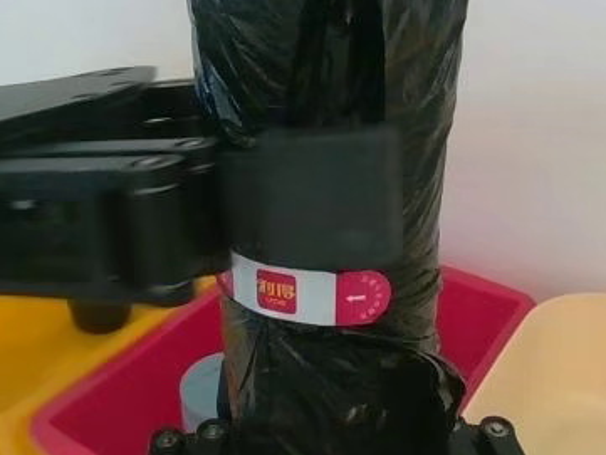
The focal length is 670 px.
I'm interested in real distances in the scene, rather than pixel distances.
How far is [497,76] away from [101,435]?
316 millimetres

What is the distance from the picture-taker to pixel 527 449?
0.387 m

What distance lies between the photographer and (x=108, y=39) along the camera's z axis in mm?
597

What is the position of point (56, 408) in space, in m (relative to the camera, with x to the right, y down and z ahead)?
(-0.123, 0.090, 0.327)

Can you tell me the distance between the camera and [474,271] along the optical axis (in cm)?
48.1

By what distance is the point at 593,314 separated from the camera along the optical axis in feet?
1.304

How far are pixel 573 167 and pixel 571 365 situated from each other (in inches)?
4.84

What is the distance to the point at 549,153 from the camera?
16.44 inches

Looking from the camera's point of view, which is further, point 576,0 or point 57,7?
point 57,7

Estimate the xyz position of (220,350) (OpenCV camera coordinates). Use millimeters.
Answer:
(-53, 79, 427)

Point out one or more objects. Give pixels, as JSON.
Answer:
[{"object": "red-and-white label band", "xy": [308, 291]}]

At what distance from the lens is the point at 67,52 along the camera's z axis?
2.085 feet

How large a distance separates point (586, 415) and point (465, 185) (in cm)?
16.6

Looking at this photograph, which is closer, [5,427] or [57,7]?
[5,427]

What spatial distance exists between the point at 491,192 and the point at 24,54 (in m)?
0.496

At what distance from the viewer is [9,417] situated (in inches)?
12.73

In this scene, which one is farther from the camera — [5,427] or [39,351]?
[39,351]

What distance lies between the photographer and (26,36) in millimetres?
663
